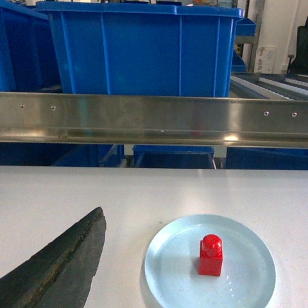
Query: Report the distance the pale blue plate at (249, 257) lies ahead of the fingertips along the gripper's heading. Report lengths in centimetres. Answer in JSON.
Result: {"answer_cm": 18.4}
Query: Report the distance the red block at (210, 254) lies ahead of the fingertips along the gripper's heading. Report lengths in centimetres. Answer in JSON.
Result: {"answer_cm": 15.8}
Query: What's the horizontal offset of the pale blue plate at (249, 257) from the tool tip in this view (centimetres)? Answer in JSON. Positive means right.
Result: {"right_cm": 7.9}
